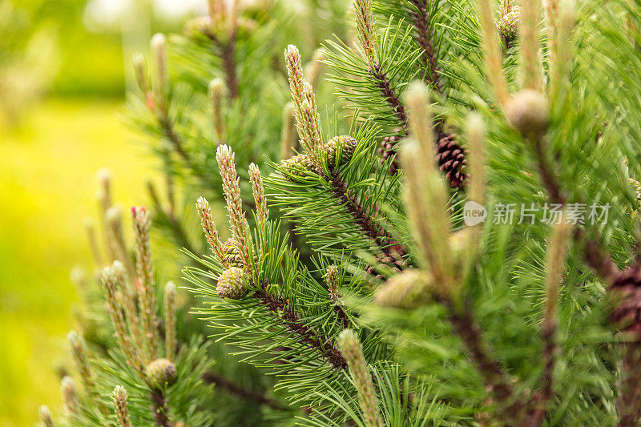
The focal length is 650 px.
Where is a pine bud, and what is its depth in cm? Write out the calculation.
Position in the image: (146, 276)
Endpoints: (139, 207), (152, 358)
Span in the image = sqrt((152 - 139)^2 + (358 - 207)^2) = 152 px
Physical span: about 11.5 cm
Distance from the camera = focal length * physical span / span in the image = 650 * 11.5 / 152 = 49.2 cm
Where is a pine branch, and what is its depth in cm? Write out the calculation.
Position in the image: (487, 365)
Endpoints: (450, 301), (519, 421)
Span in the image = sqrt((519 - 450)^2 + (421 - 301)^2) = 138 px
Physical span: about 6.9 cm
Distance from the camera = focal length * physical span / span in the image = 650 * 6.9 / 138 = 32.5 cm
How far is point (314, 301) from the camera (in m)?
0.45
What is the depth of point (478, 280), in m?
0.34
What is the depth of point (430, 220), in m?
0.29
